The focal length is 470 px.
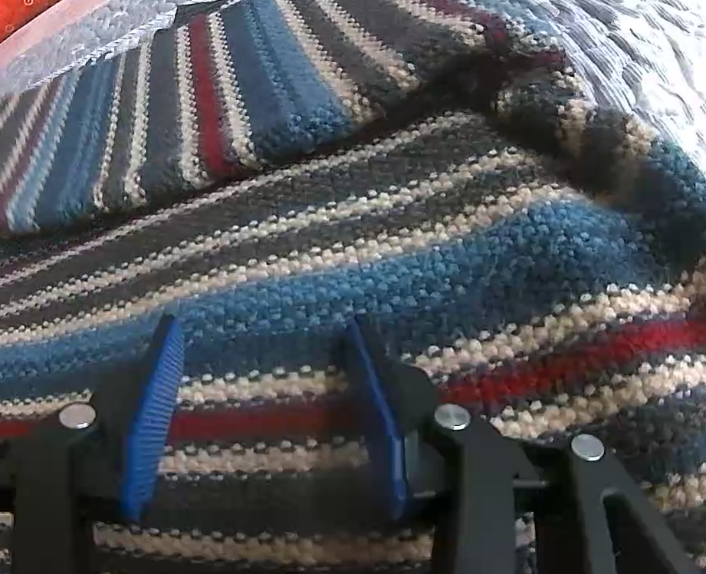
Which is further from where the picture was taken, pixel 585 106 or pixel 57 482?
pixel 585 106

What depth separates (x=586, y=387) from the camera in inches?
4.05

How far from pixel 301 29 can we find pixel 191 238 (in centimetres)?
12.0

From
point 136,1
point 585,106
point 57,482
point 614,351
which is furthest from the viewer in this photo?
point 136,1

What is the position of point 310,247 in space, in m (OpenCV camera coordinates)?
(-0.013, -0.013, 0.150)

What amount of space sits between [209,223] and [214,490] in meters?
0.097

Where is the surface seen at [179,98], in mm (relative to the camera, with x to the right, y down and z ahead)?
(-86, -94, 212)

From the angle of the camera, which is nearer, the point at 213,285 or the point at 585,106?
the point at 585,106

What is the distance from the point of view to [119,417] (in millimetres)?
83

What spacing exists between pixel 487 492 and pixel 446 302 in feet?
0.212

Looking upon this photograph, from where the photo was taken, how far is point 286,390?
5.09 inches

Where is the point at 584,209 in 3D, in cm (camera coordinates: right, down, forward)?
(6.8, -1.9, 12.4)

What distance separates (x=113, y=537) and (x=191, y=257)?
4.04 inches

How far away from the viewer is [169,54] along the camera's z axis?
9.56 inches

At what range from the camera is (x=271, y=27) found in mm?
219

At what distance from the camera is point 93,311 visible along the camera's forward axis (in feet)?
0.540

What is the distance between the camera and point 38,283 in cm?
18.4

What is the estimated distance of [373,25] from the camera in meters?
0.177

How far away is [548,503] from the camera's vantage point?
78 millimetres

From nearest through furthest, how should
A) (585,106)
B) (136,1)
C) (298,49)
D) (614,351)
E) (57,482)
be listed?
(57,482), (614,351), (585,106), (298,49), (136,1)

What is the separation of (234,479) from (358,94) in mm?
134

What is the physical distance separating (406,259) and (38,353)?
0.490ft

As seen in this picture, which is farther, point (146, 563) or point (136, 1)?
point (136, 1)
